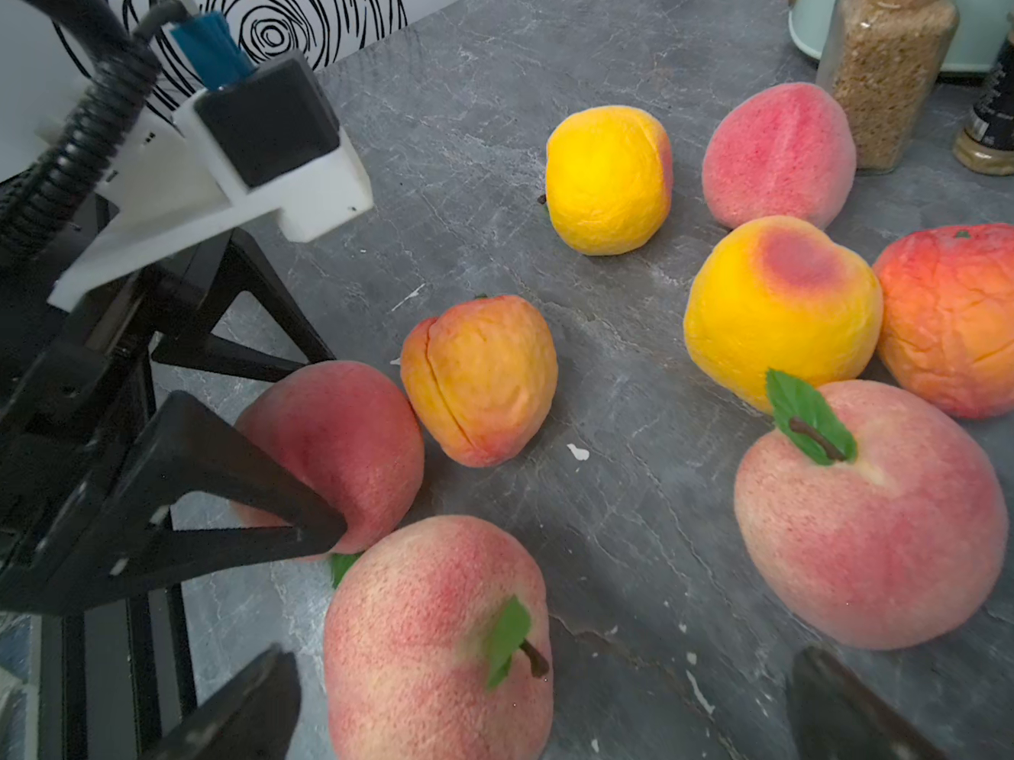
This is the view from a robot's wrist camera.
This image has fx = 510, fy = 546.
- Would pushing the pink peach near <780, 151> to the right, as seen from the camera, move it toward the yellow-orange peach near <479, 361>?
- No.
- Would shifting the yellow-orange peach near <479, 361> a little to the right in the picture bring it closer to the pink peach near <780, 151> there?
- Yes.
